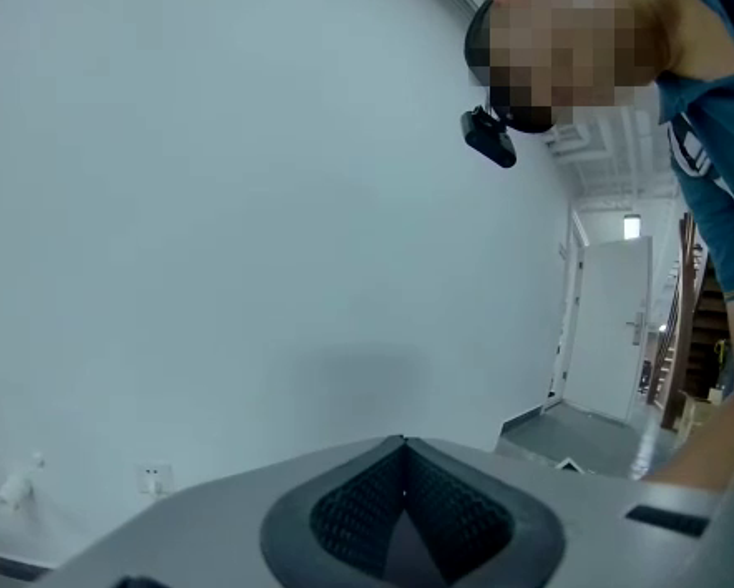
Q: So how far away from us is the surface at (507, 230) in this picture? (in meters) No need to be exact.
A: Depth: 1.15 meters.
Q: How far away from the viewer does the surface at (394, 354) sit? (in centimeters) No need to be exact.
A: That's 76 centimeters.
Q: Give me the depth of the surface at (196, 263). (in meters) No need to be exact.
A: 0.47 meters, roughly.
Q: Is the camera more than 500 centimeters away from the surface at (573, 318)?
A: no
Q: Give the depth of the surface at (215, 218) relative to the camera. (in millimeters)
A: Approximately 489 millimeters.
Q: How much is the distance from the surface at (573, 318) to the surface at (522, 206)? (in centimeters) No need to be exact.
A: 201 centimeters or so.
